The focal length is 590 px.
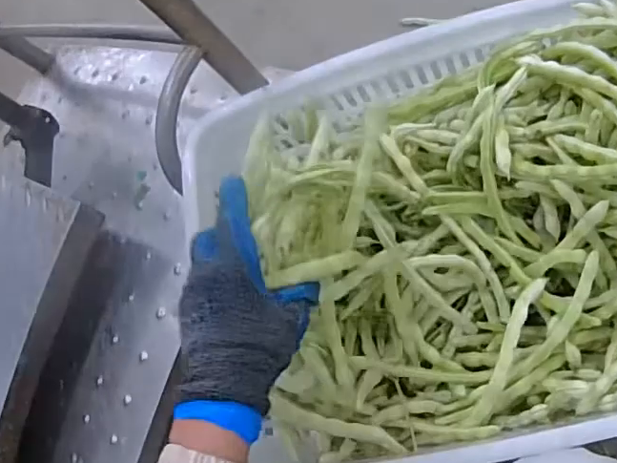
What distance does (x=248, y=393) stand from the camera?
34.5 cm

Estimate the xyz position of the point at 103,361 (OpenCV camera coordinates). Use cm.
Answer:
(-29.4, 17.2, 78.4)

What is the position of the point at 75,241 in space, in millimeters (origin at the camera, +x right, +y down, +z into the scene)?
(-311, 3, 744)

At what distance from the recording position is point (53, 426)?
802mm

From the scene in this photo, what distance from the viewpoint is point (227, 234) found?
0.392m

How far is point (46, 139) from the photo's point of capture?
83.5 centimetres

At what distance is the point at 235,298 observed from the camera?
0.368 meters

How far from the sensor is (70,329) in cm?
82.5

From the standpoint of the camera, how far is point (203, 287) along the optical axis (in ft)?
1.238

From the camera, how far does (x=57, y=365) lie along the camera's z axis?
820 millimetres

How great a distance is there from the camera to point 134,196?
84.7 centimetres

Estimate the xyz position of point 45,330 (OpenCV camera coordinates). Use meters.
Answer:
(-0.358, 0.117, 0.732)
